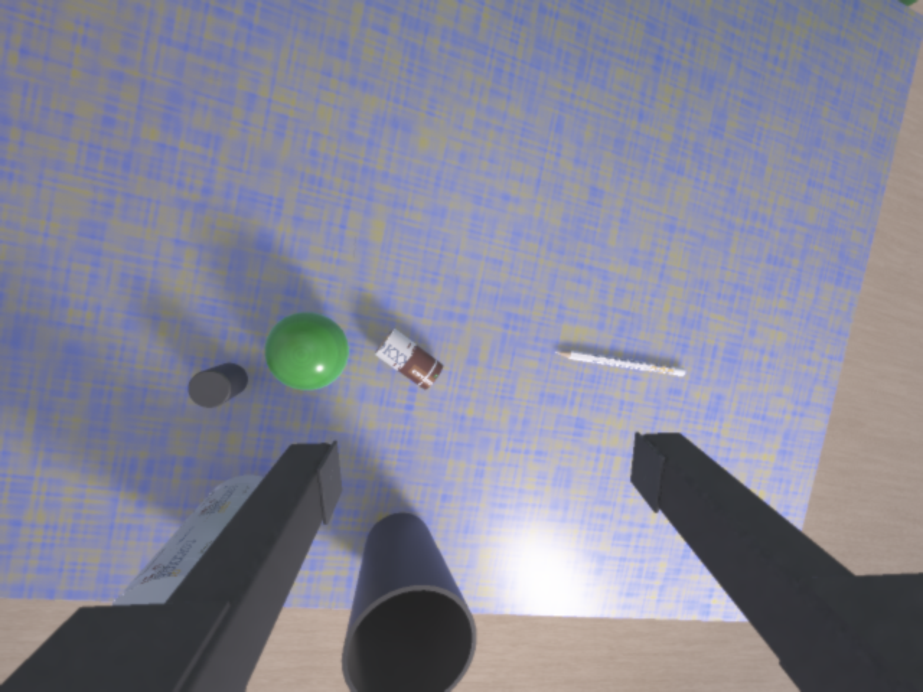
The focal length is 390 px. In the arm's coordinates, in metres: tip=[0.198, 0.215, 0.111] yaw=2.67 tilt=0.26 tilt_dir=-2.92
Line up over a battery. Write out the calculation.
Battery: at (410, 359)
Spot straight below the gripper: (414, 369)
Offset right in the image ~ -0.004 m
Offset up in the image ~ 0.007 m
Image right, in the arm's axes = (cos(yaw), sin(yaw)) = (cos(2.67), sin(2.67)) = (-0.891, 0.454)
Image up, in the arm's axes = (-sin(yaw), cos(yaw)) = (-0.454, -0.891)
Move = offset right * image right + offset up * image up = -0.004 * (-0.891, 0.454) + 0.007 * (-0.454, -0.891) = (0.000, -0.008) m
Target = tip + move = (0.198, 0.215) + (0.000, -0.008) = (0.198, 0.207) m
Distance to move = sqrt(0.000**2 + (-0.008)**2) = 0.008 m
Already lined up (within 0.02 m)? 0.008 < 0.02, so yes
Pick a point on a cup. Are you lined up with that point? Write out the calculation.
Cup: at (408, 623)
Spot straight below the gripper: (414, 369)
Offset right in the image ~ -0.013 m
Offset up in the image ~ -0.187 m
Image right, in the arm's axes = (cos(yaw), sin(yaw)) = (cos(2.67), sin(2.67)) = (-0.891, 0.454)
Image up, in the arm's axes = (-sin(yaw), cos(yaw)) = (-0.454, -0.891)
Move = offset right * image right + offset up * image up = -0.013 * (-0.891, 0.454) + (-0.187) * (-0.454, -0.891) = (0.096, 0.161) m
Target = tip + move = (0.198, 0.215) + (0.096, 0.161) = (0.294, 0.376) m
Distance to move = sqrt(0.096**2 + 0.161**2) = 0.187 m
Lined up (within 0.02 m)? 0.187 >= 0.02, so no
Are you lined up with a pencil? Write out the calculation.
Pencil: at (622, 362)
Spot straight below the gripper: (414, 369)
Offset right in the image ~ 0.196 m
Offset up in the image ~ -0.006 m
Image right, in the arm's axes = (cos(yaw), sin(yaw)) = (cos(2.67), sin(2.67)) = (-0.891, 0.454)
Image up, in the arm's axes = (-sin(yaw), cos(yaw)) = (-0.454, -0.891)
Move = offset right * image right + offset up * image up = 0.196 * (-0.891, 0.454) + (-0.006) * (-0.454, -0.891) = (-0.172, 0.094) m
Target = tip + move = (0.198, 0.215) + (-0.172, 0.094) = (0.026, 0.309) m
Distance to move = sqrt((-0.172)**2 + 0.094**2) = 0.196 m
Lined up (within 0.02 m)? 0.196 >= 0.02, so no
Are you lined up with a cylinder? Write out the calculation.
Cylinder: at (217, 385)
Spot straight below the gripper: (414, 369)
Offset right in the image ~ -0.134 m
Offset up in the image ~ -0.002 m
Image right, in the arm's axes = (cos(yaw), sin(yaw)) = (cos(2.67), sin(2.67)) = (-0.891, 0.454)
Image up, in the arm's axes = (-sin(yaw), cos(yaw)) = (-0.454, -0.891)
Move = offset right * image right + offset up * image up = -0.134 * (-0.891, 0.454) + (-0.002) * (-0.454, -0.891) = (0.120, -0.059) m
Target = tip + move = (0.198, 0.215) + (0.120, -0.059) = (0.318, 0.156) m
Distance to move = sqrt(0.120**2 + (-0.059)**2) = 0.134 m
Lined up (within 0.02 m)? 0.134 >= 0.02, so no
